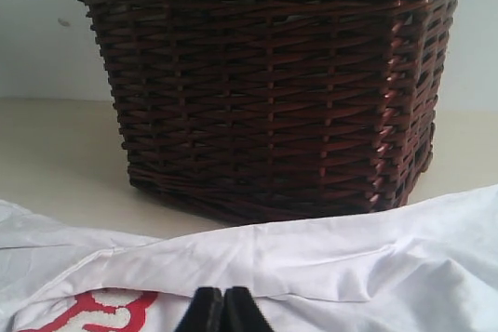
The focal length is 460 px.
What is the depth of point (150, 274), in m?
0.330
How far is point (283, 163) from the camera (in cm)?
37.5
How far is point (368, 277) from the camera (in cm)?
33.7
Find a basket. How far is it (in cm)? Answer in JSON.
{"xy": [270, 103], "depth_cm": 35.1}
